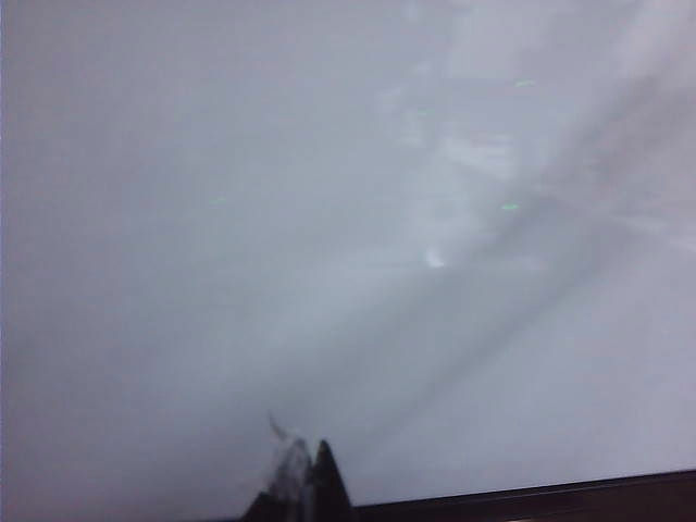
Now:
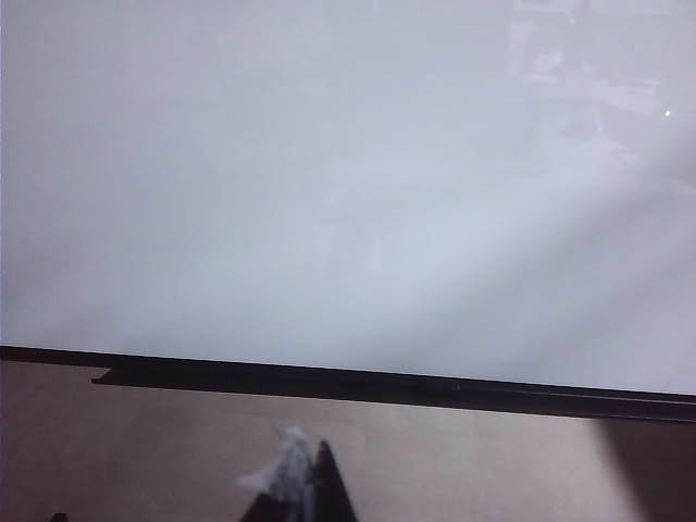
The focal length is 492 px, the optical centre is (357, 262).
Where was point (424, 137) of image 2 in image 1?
[295, 316]
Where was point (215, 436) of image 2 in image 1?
out of view
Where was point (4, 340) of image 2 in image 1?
out of view
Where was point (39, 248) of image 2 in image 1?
out of view
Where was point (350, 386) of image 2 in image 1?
out of view
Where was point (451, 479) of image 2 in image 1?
out of view
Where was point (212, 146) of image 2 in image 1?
[94, 341]
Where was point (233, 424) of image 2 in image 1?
out of view
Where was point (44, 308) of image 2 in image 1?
out of view
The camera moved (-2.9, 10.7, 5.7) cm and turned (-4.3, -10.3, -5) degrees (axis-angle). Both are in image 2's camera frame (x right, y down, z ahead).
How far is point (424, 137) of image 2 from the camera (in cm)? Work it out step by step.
In image 1: (295, 316)
Lens distortion: small
Corrected for the turn = (295, 316) rotated by (4.3, 10.3, 5) degrees = (381, 277)
Parallax in y = 277 - 137 = 140 px
Pixels from centre = 277 - 262 = 15 px
Depth = (focal length * move down - pixels from centre * move ahead) / parallax = (492 * 10.7 - 15 * 5.7) / 140 = (5264.4 - 85.5) / 140 = 5178.9 / 140 = 37.0 cm
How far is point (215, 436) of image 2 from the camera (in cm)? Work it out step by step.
In image 1: out of view, so can't triangulate
Depth by eye ~ 131.2 cm
